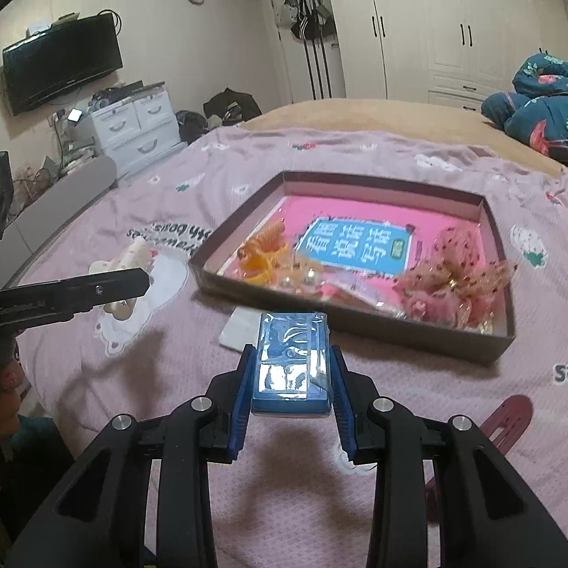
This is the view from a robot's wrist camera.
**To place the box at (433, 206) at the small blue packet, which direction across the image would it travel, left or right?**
Left.

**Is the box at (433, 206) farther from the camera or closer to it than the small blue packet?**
Farther.

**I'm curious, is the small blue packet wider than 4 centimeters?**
No.

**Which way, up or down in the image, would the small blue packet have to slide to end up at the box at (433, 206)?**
Up.

